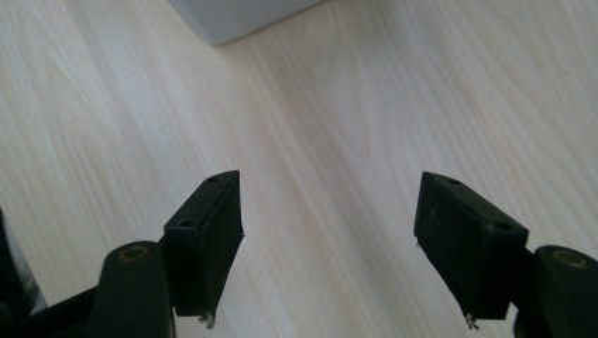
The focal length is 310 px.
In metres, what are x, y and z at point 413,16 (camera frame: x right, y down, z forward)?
(0.079, -0.104, 0.208)

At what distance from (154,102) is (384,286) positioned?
7.88 inches

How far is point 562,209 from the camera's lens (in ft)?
0.70

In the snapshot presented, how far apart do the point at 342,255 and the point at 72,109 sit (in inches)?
8.13

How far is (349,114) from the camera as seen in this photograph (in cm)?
20.8

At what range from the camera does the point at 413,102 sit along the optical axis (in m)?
0.21

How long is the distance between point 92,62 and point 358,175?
195 millimetres

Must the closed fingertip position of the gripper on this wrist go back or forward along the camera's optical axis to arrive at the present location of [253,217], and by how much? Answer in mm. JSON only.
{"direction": "forward", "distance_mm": 95}

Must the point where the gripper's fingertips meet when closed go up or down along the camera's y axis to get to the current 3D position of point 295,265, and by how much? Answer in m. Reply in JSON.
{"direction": "down", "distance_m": 0.059}

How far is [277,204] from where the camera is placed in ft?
0.68

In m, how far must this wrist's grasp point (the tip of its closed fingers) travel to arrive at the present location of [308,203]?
0.10

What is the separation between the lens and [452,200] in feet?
0.27

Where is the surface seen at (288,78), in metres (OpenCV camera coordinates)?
(-0.007, -0.061, 0.207)

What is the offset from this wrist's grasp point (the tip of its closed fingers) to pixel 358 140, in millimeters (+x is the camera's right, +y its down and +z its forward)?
(32, -26, 96)

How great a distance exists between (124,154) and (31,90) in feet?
0.25

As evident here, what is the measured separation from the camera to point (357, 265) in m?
0.21

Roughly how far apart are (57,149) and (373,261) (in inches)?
8.90

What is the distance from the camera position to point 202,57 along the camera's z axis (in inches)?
8.12

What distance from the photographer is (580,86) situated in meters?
0.21

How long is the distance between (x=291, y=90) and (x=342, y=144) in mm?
50

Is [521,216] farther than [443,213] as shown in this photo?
Yes

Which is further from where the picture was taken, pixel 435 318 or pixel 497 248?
pixel 435 318

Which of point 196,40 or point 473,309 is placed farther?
point 196,40

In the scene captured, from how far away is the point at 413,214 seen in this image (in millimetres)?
210

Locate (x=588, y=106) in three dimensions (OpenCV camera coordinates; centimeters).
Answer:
(20.2, -4.3, 21.2)
